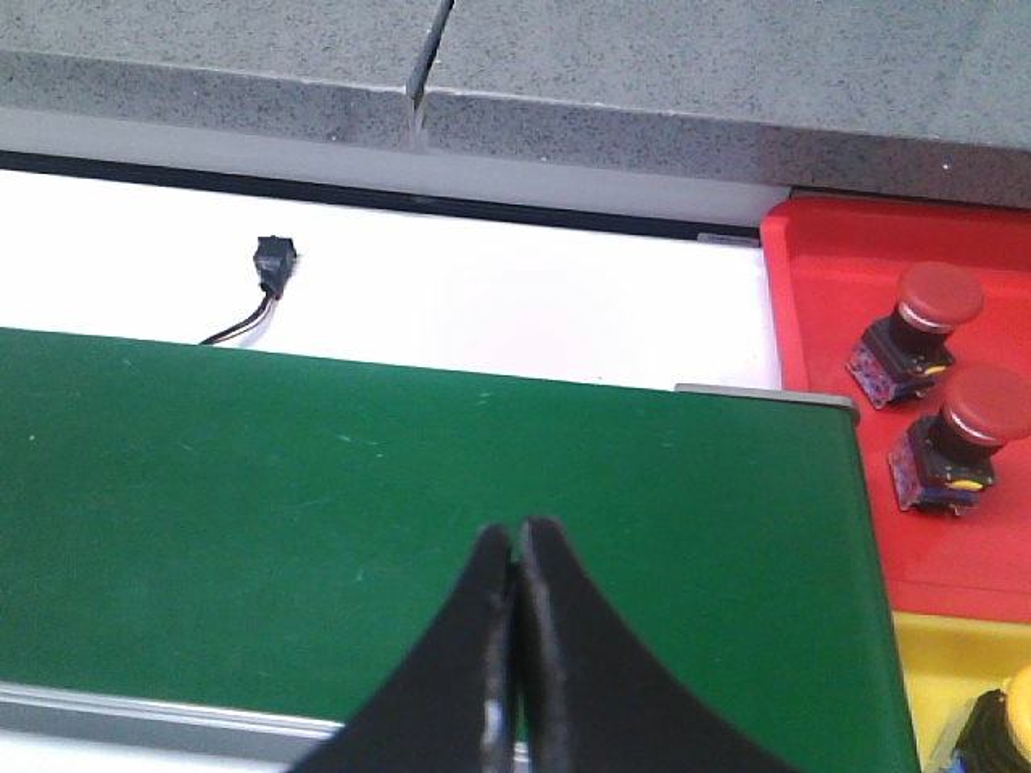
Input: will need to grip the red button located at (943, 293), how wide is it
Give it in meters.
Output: 0.037 meters or so.
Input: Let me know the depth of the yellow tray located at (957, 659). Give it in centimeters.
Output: It's 33.7 centimeters away.
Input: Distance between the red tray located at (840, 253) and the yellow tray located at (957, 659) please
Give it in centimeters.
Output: I get 24.7 centimeters.
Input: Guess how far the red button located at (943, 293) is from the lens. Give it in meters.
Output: About 0.377 meters from the camera.
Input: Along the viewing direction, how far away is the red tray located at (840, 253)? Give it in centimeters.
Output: Roughly 48.9 centimeters from the viewpoint.
